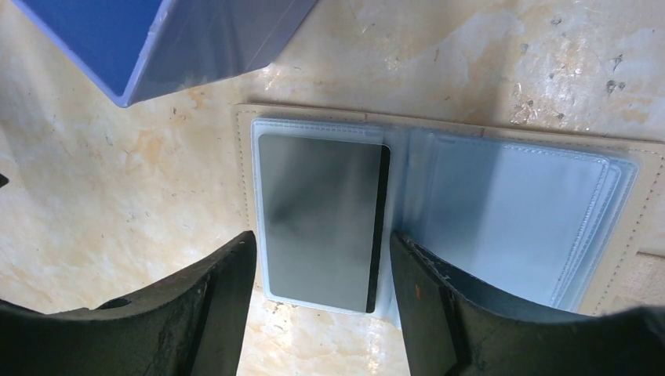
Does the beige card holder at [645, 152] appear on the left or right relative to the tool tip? Right, judging by the image.
